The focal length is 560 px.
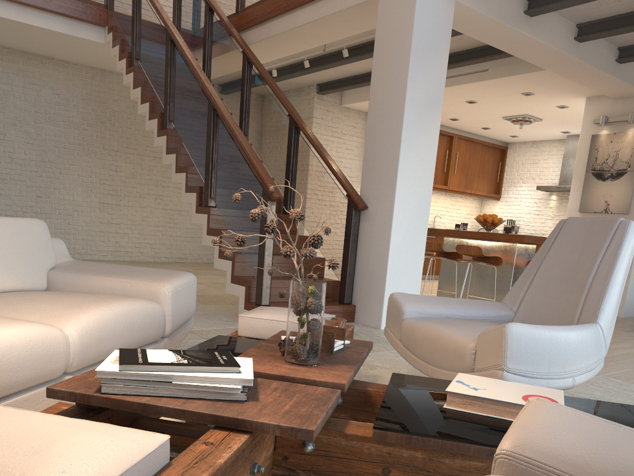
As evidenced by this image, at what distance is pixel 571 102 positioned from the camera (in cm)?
834

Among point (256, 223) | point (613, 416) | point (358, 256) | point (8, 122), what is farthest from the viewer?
point (8, 122)

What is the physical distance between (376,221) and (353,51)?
337cm

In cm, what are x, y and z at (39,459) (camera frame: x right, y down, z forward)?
(-46, 36, 88)

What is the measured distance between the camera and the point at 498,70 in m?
7.50

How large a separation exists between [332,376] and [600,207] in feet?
23.1

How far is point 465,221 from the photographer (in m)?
12.2

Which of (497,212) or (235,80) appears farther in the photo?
(497,212)

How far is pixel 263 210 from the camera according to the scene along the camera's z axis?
1986mm

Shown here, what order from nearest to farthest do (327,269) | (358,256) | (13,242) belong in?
(13,242) → (358,256) → (327,269)

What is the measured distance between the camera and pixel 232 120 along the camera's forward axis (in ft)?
16.8

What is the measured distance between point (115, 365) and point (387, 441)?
2.40ft

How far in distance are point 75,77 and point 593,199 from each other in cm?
753

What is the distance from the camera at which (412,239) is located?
196 inches

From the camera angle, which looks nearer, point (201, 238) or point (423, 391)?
point (423, 391)

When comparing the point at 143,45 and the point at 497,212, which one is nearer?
the point at 143,45

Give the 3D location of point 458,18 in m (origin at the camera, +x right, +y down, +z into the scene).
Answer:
(1.26, -1.91, 5.44)

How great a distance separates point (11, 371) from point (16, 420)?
0.86 m

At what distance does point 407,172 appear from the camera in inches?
192

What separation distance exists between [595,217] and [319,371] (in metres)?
1.86

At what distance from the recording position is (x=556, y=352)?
2.22 meters

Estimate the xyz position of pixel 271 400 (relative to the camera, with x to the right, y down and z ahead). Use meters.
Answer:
(-0.12, 0.42, 1.42)

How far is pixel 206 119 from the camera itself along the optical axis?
547 cm
